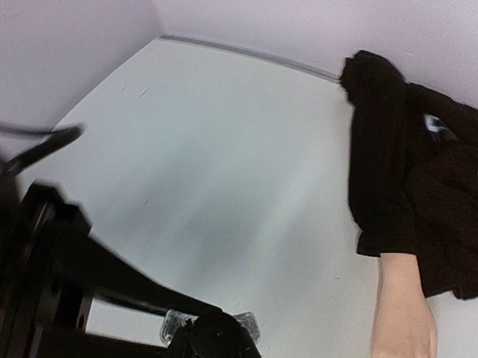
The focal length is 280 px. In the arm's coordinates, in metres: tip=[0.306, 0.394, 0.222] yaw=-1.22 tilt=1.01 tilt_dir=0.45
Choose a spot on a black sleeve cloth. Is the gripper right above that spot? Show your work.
Black sleeve cloth: pixel (414, 173)
Where the gripper would land: (219, 333)
Gap right in the picture ≈ 0.232 m
Gap up in the picture ≈ 0.169 m
Picture right, in the arm's axes = (cos(yaw), sin(yaw)) = (cos(-1.22), sin(-1.22)) = (0.344, -0.939)
Picture up, in the arm's axes = (-sin(yaw), cos(yaw)) = (0.939, 0.344)
Move = gap right * picture right + gap up * picture up = 0.232 * (0.344, -0.939) + 0.169 * (0.939, 0.344) = (0.238, -0.160) m
Target = tip + move = (0.306, 0.394) + (0.238, -0.160) = (0.544, 0.234) m
Length of the move = sqrt(0.238^2 + (-0.160)^2) = 0.287 m
Lined up (within 0.02 m)? 0.287 >= 0.02, so no
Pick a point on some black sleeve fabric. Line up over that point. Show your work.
Black sleeve fabric: pixel (374, 85)
Where the gripper would land: (219, 333)
Gap right in the picture ≈ 0.223 m
Gap up in the picture ≈ 0.320 m
Picture right, in the arm's axes = (cos(yaw), sin(yaw)) = (cos(-1.22), sin(-1.22)) = (0.344, -0.939)
Picture up, in the arm's axes = (-sin(yaw), cos(yaw)) = (0.939, 0.344)
Move = gap right * picture right + gap up * picture up = 0.223 * (0.344, -0.939) + 0.320 * (0.939, 0.344) = (0.377, -0.099) m
Target = tip + move = (0.306, 0.394) + (0.377, -0.099) = (0.683, 0.295) m
Length of the move = sqrt(0.377^2 + (-0.099)^2) = 0.390 m
Lined up before moving (within 0.02 m)? 0.390 >= 0.02, so no
